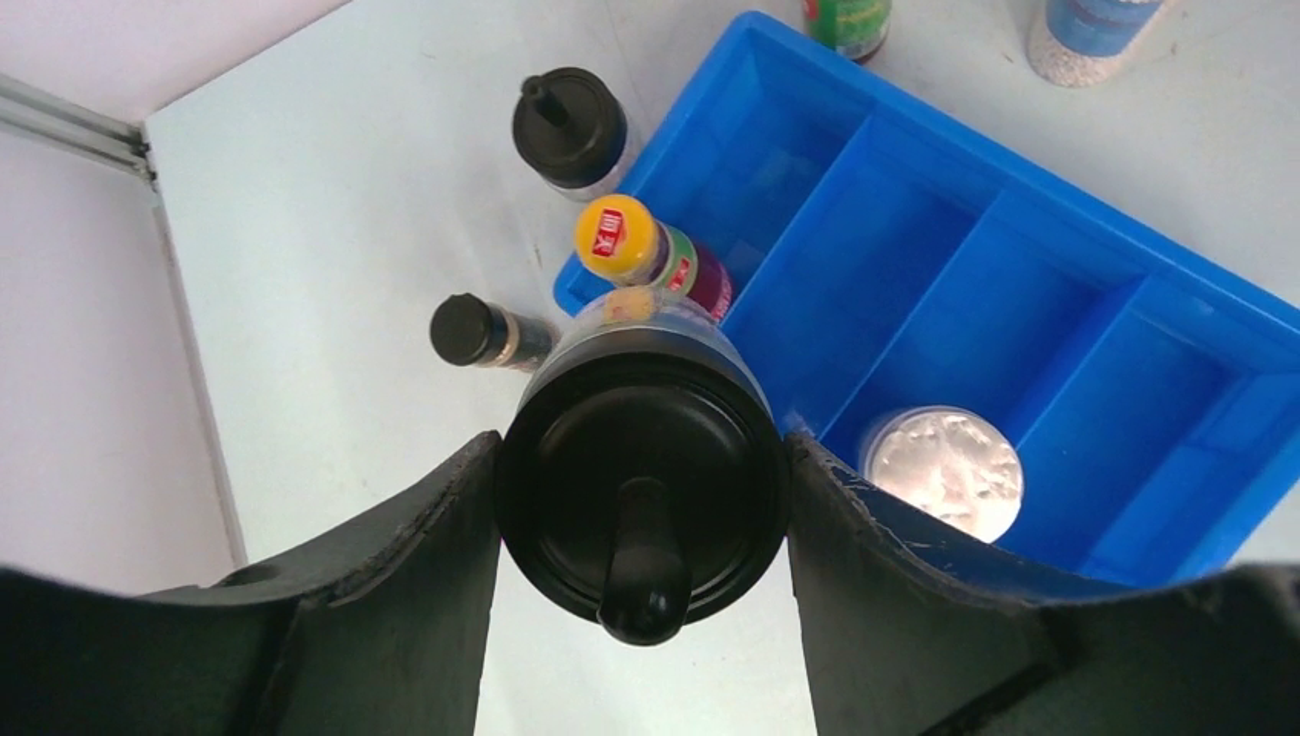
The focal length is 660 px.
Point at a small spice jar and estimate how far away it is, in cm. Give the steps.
Pixel: (489, 338)
Edges: (480, 365), (501, 309)
Size in pixels = sqrt((501 - 480)^2 + (365 - 309)^2) = 60 px
Real size: about 3.5 cm
Distance from the camera = focal length * real size / size in pixels = 660 * 3.5 / 60 = 38.5 cm
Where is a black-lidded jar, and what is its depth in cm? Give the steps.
Pixel: (575, 138)
Edges: (536, 169), (610, 94)
Size in pixels = sqrt((610 - 536)^2 + (169 - 94)^2) = 105 px
Real size: about 5.8 cm
Distance from the camera = focal length * real size / size in pixels = 660 * 5.8 / 105 = 36.5 cm
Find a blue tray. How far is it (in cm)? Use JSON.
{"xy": [1063, 295], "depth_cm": 38.6}
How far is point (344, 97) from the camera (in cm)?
53.5
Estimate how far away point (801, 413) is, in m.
0.42
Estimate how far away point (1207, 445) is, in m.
0.35
